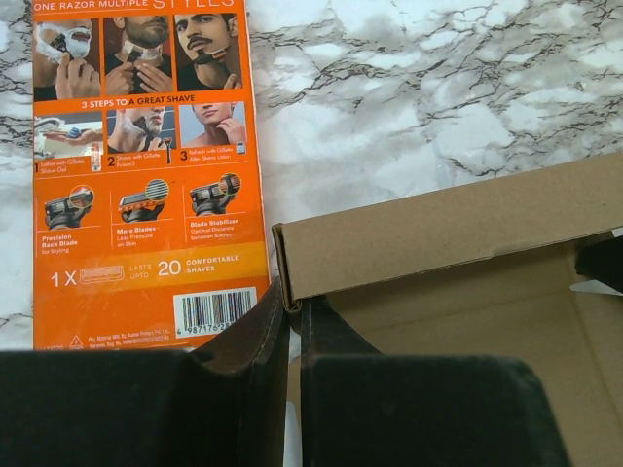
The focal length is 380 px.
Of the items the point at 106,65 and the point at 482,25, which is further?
the point at 482,25

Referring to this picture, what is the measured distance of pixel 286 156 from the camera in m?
0.201

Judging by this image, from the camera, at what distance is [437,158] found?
20.7 centimetres

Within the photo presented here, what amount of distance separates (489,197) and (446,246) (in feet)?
0.073

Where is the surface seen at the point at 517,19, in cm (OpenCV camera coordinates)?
(12.1, -13.0, 22.4)

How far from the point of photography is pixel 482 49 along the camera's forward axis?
220 mm

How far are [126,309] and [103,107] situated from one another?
92 mm

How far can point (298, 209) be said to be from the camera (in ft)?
0.645

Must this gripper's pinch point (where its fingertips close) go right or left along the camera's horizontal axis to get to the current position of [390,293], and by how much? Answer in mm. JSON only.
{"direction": "right", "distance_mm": 43}

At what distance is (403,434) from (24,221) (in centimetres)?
21.7

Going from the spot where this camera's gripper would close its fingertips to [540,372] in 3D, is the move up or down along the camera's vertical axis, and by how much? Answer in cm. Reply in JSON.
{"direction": "down", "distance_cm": 4.7}

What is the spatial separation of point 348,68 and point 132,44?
0.360 feet

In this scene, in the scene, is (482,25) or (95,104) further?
(482,25)

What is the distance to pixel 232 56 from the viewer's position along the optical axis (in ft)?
0.592

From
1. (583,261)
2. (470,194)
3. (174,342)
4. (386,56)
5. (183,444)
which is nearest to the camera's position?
(183,444)

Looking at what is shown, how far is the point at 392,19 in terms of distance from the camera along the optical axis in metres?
0.218

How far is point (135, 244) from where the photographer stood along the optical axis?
0.163 meters

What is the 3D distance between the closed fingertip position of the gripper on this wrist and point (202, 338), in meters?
0.048

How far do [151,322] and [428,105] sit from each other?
17.9 cm

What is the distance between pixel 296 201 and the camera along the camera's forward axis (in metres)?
0.197

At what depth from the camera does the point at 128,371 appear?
33mm

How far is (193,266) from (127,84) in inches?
3.54

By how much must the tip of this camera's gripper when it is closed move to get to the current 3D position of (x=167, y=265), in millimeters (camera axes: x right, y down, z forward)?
(-56, -7, 14)

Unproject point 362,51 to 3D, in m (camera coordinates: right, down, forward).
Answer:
(0.027, -0.105, 0.214)

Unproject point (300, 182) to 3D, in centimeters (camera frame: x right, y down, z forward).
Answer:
(-0.7, -2.9, 19.9)

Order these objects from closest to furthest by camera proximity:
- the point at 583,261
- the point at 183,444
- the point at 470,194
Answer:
the point at 183,444 < the point at 470,194 < the point at 583,261
